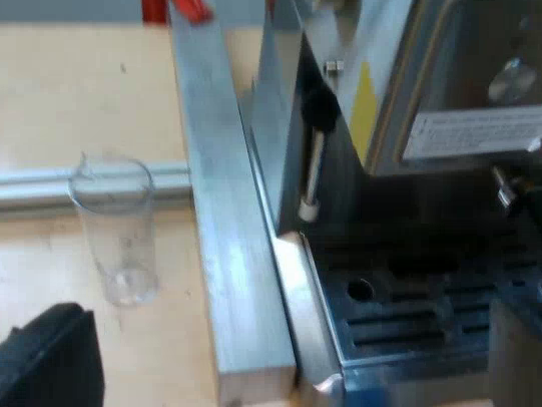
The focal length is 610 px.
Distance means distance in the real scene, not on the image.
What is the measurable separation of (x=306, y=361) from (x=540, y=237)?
0.557 feet

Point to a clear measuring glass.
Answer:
(117, 231)

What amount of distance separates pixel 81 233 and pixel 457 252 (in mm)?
302

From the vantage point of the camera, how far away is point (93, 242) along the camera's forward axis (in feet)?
1.354

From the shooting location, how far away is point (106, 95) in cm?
61.3

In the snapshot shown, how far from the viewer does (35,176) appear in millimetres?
503

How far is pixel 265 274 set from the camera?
0.436 meters

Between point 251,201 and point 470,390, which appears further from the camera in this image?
point 251,201

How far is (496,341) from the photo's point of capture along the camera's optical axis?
117mm

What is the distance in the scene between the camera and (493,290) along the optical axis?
43.8 cm

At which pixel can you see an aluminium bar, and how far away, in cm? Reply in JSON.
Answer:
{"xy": [223, 221], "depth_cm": 46.4}

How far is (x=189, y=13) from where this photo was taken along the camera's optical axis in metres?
0.615

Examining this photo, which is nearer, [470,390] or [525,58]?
[525,58]

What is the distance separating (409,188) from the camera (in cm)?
44.2

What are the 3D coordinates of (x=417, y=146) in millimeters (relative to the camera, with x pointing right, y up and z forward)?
(61, 24, 254)

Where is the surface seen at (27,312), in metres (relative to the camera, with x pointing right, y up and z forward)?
(-0.180, -0.081, 0.459)

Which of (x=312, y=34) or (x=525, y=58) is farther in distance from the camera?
(x=312, y=34)

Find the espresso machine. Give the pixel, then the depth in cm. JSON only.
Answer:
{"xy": [431, 100], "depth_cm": 23.5}

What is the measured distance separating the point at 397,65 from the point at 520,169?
125 millimetres

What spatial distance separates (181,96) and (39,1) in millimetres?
390
